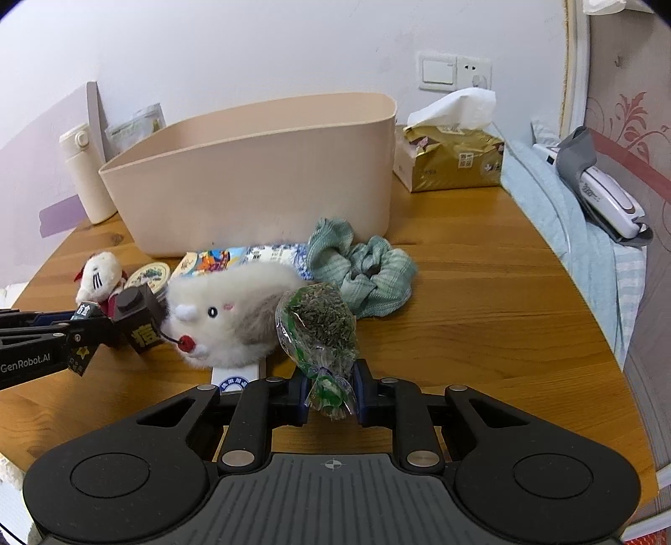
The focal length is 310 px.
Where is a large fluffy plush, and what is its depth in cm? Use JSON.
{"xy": [224, 311], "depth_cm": 17.1}
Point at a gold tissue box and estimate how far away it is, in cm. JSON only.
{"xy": [432, 157], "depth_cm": 32.7}
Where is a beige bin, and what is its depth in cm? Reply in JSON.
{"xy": [248, 175], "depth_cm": 22.0}
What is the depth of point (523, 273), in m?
0.242
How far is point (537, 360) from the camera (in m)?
0.180
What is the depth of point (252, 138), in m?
0.197
